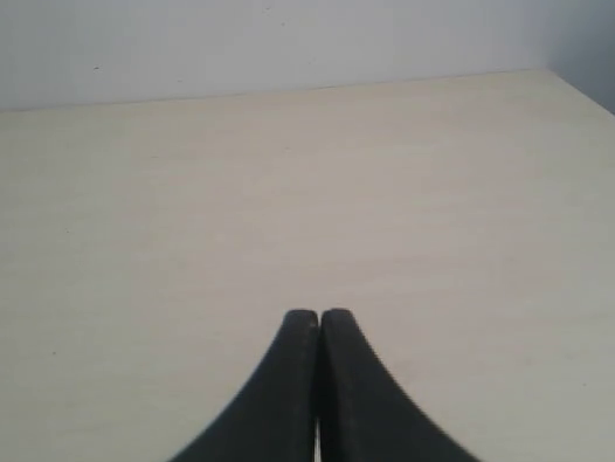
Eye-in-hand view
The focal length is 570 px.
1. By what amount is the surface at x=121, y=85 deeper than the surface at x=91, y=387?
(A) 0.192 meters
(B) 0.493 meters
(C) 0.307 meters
C
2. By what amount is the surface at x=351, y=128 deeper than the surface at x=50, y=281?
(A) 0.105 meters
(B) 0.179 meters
B
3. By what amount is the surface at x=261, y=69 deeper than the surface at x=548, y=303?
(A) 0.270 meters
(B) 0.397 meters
A
